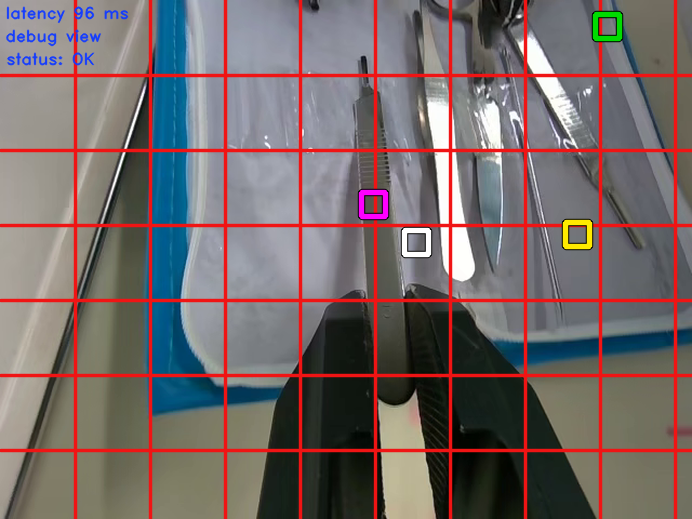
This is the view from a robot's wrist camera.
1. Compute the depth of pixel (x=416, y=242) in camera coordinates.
Roughly 139 mm
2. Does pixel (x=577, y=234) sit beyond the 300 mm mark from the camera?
No
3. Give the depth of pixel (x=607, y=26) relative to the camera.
Roughly 177 mm
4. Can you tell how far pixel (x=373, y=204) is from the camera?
Roughly 119 mm
